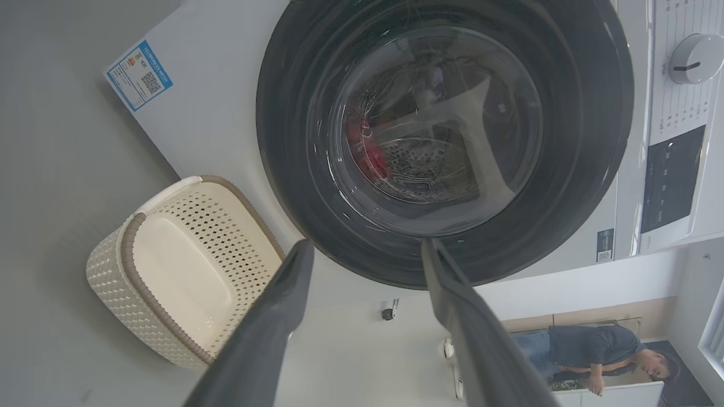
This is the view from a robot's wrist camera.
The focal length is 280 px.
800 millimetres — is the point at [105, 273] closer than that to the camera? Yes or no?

Yes.

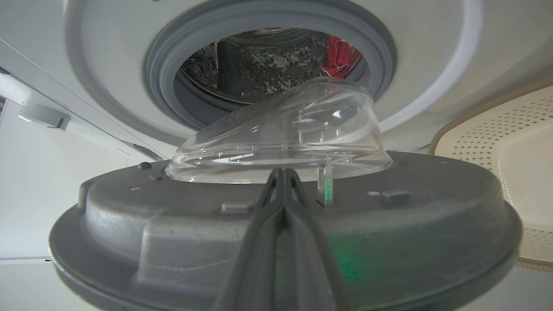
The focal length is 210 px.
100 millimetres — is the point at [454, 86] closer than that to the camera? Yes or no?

No.

